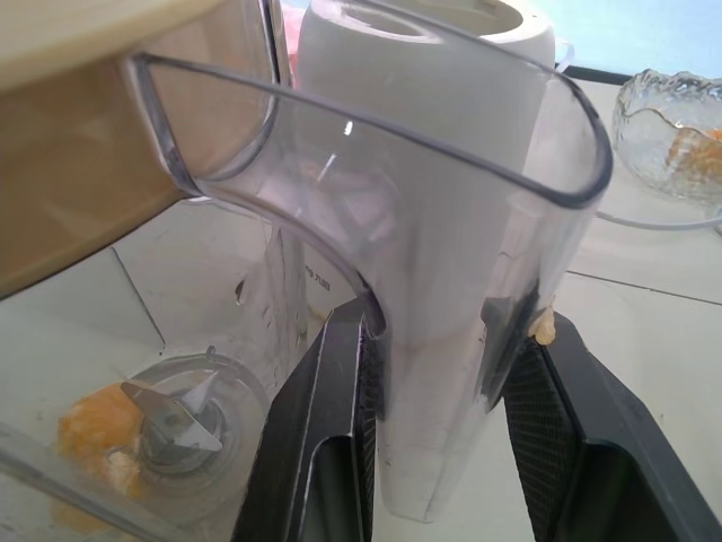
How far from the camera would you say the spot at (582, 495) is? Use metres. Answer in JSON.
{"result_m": 0.061}
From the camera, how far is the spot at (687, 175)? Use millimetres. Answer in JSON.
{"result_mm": 359}
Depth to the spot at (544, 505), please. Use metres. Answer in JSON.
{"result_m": 0.067}
